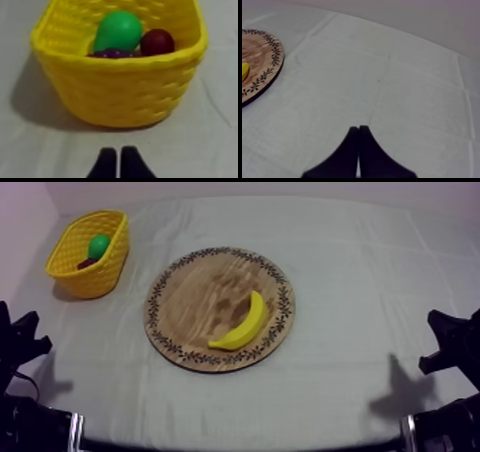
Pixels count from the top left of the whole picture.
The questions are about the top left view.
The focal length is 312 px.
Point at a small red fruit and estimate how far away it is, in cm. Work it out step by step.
Pixel: (157, 42)
Endpoints: (141, 44), (173, 39)
Size in pixels = √((173 − 141)² + (44 − 39)²) = 32 px
Actual size ≈ 4.3 cm
Depth = focal length × actual size / size in pixels = 312 × 4.3 / 32 = 41.9 cm
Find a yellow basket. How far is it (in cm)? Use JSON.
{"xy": [119, 90], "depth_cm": 29.6}
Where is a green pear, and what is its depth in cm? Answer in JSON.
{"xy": [119, 30], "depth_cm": 41.9}
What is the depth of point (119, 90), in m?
0.295
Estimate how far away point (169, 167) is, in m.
0.306
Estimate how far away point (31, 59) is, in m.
0.460
